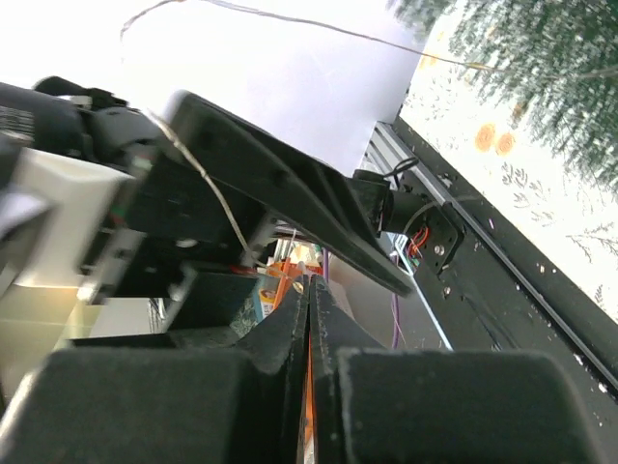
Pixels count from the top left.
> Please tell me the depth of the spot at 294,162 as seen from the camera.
Approximately 18.4 cm.
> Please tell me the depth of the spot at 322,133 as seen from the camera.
Approximately 79.9 cm.
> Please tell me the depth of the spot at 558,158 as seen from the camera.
Approximately 35.8 cm.
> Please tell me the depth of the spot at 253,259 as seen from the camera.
Approximately 21.9 cm.
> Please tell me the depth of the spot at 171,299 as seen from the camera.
Approximately 20.6 cm.
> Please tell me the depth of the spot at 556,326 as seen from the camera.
Approximately 33.5 cm.
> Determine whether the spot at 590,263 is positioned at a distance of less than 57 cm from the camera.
Yes.
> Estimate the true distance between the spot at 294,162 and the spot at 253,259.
Approximately 6.6 cm.
